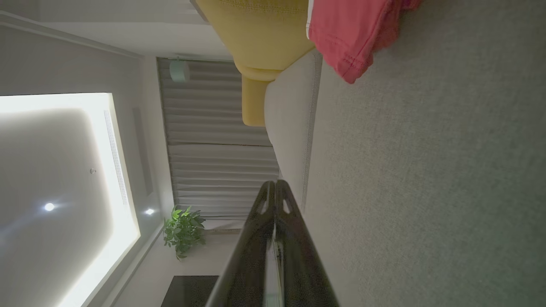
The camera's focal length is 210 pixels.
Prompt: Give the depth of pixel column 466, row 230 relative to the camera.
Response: about 0.118 metres

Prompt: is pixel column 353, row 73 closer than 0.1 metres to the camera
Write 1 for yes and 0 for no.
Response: 0

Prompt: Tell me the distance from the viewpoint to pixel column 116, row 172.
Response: about 2.835 metres

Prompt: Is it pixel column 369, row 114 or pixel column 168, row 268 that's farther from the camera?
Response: pixel column 168, row 268

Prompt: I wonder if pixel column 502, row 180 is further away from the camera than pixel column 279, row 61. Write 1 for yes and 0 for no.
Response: 0

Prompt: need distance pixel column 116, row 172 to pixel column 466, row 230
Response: about 3.535 metres

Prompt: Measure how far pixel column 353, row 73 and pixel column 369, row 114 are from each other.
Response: about 0.056 metres

